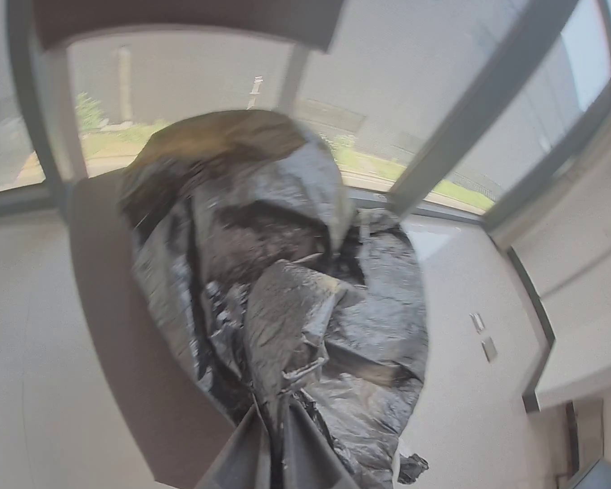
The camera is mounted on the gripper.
### ok so the surface at (x=384, y=154) and the surface at (x=392, y=191), which one is further away from the camera in this shot
Reply in plain English.
The surface at (x=392, y=191), I'd say.

### The surface at (x=119, y=223) and the surface at (x=376, y=153): how much farther off is the second one? Reply in plain English.
Roughly 88.0 centimeters.

### Could you estimate how far the surface at (x=91, y=234) is from the camera? Reply in plain English.
Roughly 17.4 centimeters from the viewpoint.

### Of the surface at (x=475, y=211) and the surface at (x=429, y=184), is the latter farther from the camera? (Y/N)
N

### Determine the distance from the surface at (x=384, y=154) to the surface at (x=475, y=211). Reply in plain English.
That's roughly 148.8 centimeters.

### Quick check: how far is the surface at (x=392, y=191) from the surface at (x=429, y=184)? Reply in plain English.
22.6 centimeters or so.

### how far away is the surface at (x=376, y=153) from the surface at (x=119, y=223)
Reply in plain English.
110.0 centimeters or so.

